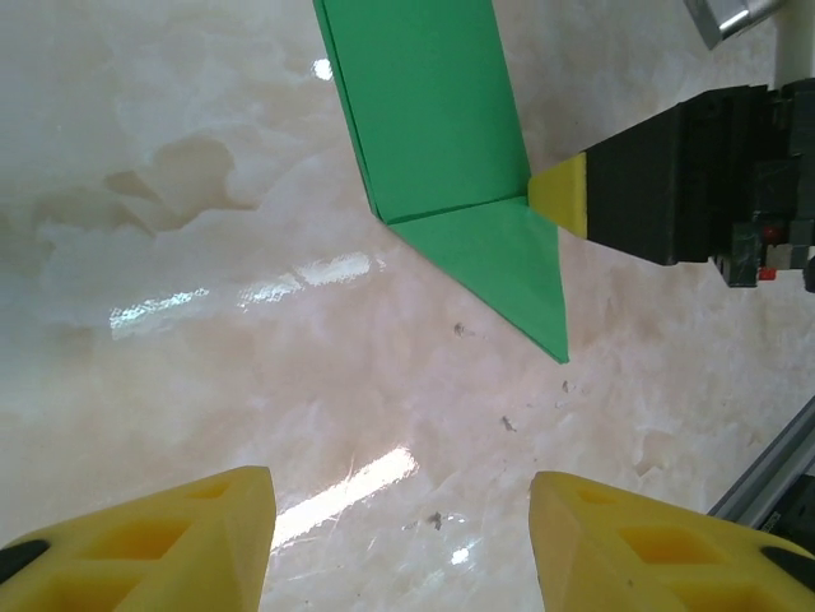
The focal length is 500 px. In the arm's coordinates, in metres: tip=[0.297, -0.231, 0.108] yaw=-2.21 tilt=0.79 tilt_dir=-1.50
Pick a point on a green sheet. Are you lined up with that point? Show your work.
Green sheet: at (420, 66)
Going straight down, the gripper lands at: (233, 418)
Offset right in the image ≈ 0.078 m
Offset up in the image ≈ 0.144 m
Image right, in the arm's axes = (cos(yaw), sin(yaw)) = (cos(-2.21), sin(-2.21)) = (-0.597, -0.803)
Image up, in the arm's axes = (-sin(yaw), cos(yaw)) = (0.803, -0.597)
Move = offset right · image right + offset up · image up = 0.078 · (-0.597, -0.803) + 0.144 · (0.803, -0.597) = (0.069, -0.149) m
Target = tip + move = (0.297, -0.231) + (0.069, -0.149) = (0.366, -0.380) m
Distance to move = √(0.069² + (-0.149)²) = 0.164 m
Lined up (within 0.02 m)? 0.164 ≥ 0.02, so no
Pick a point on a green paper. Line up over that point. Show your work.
Green paper: at (497, 247)
Going straight down, the gripper lands at: (233, 418)
Offset right in the image ≈ 0.124 m
Offset up in the image ≈ 0.069 m
Image right, in the arm's axes = (cos(yaw), sin(yaw)) = (cos(-2.21), sin(-2.21)) = (-0.597, -0.803)
Image up, in the arm's axes = (-sin(yaw), cos(yaw)) = (0.803, -0.597)
Move = offset right · image right + offset up · image up = 0.124 · (-0.597, -0.803) + 0.069 · (0.803, -0.597) = (-0.019, -0.141) m
Target = tip + move = (0.297, -0.231) + (-0.019, -0.141) = (0.278, -0.372) m
Distance to move = √((-0.019)² + (-0.141)²) = 0.142 m
Lined up already (within 0.02 m)? 0.142 ≥ 0.02, so no
